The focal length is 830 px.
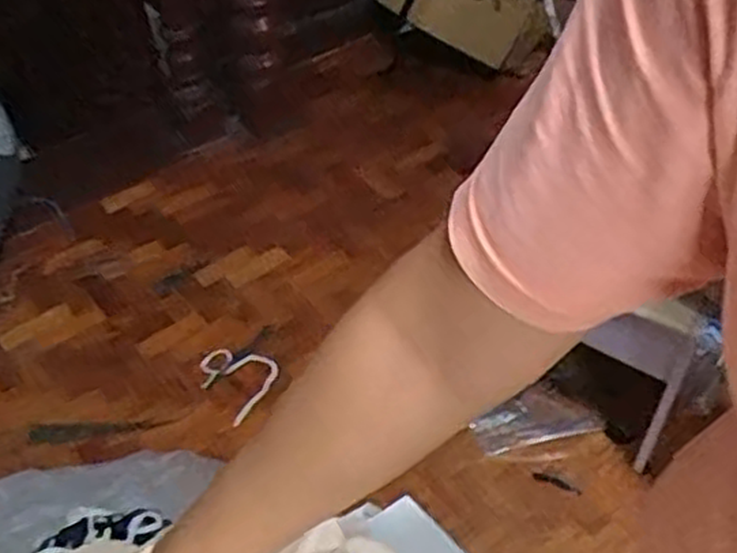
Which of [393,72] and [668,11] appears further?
[393,72]

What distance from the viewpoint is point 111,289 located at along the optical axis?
170.8 centimetres

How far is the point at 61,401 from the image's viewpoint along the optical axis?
5.051 feet

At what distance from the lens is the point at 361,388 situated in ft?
1.256

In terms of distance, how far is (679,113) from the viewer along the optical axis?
0.247m

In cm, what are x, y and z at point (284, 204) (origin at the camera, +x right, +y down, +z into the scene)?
(-19.2, -16.4, 190.5)

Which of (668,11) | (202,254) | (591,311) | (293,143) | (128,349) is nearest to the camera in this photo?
(668,11)

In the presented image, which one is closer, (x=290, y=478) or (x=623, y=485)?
(x=290, y=478)

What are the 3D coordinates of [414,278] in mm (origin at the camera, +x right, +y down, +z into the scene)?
(20, 1, 362)

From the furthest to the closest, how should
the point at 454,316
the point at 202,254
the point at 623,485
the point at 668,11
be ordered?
the point at 202,254 > the point at 623,485 > the point at 454,316 > the point at 668,11

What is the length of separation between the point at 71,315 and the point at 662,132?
1.588 meters

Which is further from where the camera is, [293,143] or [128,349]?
[293,143]

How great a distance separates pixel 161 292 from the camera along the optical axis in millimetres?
1721

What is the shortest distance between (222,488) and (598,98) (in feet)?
0.901

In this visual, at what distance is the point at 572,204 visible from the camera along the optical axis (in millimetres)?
286

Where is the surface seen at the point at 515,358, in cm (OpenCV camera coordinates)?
(6.4, 3.6, 35.6)

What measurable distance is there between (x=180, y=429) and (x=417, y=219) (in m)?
0.777

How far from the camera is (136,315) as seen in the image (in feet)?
5.499

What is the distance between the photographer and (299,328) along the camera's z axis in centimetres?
165.8

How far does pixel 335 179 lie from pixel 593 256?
1.677m

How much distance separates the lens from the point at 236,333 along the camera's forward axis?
164.7 cm

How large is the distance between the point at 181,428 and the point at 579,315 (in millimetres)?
1273

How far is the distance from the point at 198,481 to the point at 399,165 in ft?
3.245
